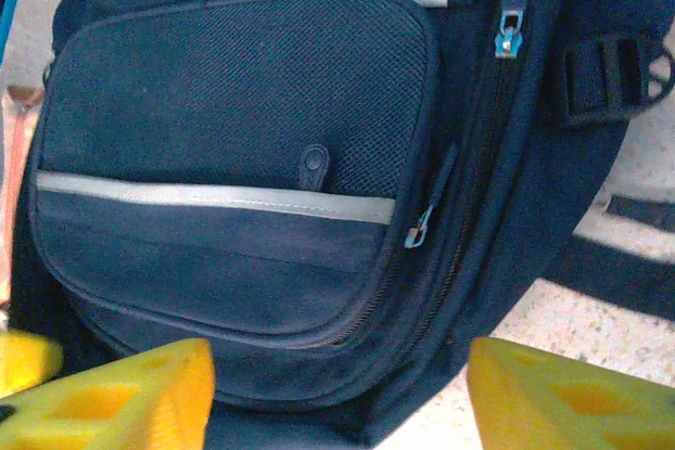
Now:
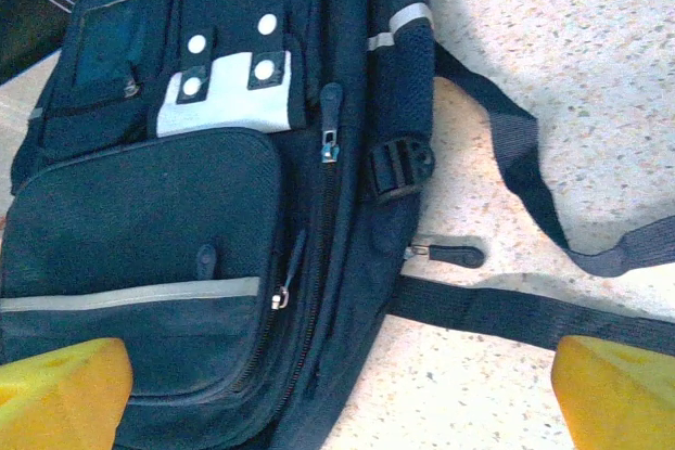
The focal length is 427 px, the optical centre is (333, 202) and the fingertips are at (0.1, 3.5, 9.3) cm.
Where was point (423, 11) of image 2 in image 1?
out of view
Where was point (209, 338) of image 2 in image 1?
[309, 270]
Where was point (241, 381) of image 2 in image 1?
[347, 332]
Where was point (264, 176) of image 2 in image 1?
[410, 63]
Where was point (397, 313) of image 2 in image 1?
[548, 276]
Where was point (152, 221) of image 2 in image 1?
[240, 103]
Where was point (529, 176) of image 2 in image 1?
out of view
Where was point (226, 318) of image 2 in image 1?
[336, 247]
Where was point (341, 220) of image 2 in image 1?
[510, 142]
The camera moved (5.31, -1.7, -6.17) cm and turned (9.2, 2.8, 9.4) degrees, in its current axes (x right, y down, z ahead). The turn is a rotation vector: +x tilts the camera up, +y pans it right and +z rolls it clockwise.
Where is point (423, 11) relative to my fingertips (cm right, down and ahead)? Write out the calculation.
In image 1: out of view, so can't triangulate
Depth ≈ 24.2 cm
Right of the camera ≈ 5.2 cm
Down from the camera ≈ -11.0 cm
From the fingertips = (right, down, depth) - fingertips = (5.2, -11.0, 24.2) - (0.1, 3.5, 9.3) = (5.1, -14.5, 14.9) cm
Between the fingers? no
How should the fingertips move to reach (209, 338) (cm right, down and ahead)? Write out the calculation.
In image 1: (309, 270)
Lens distortion: small
Without the rotation = (309, 270) rotated by (-9.2, -2.8, -9.4) degrees = (304, 348)
Disparity in x = 304 - 209 = 95 px
Pixels from centre = 304 - 333 = -29 px
Depth = (focal length × move right - pixels from centre × move ahead) / disparity = (427 × 5.31 - (-29) × (-6.17)) / 95 = (2267.37 - 178.93) / 95 = 2088.44 / 95 = 22.0 cm
Right of the camera = (x - centre x) × depth / focal length = (209 - 333) × 22.0 / 427 = -6.4 cm
Down from the camera = (y - centre y) × depth / focal length = (338 - 202) × 22.0 / 427 = 7.0 cm
From the fingertips = (right, down, depth) - fingertips = (-6.4, 7.0, 22.0) - (0.1, 3.5, 9.3) = (-6.5, 3.5, 12.7) cm
Between the fingers? no
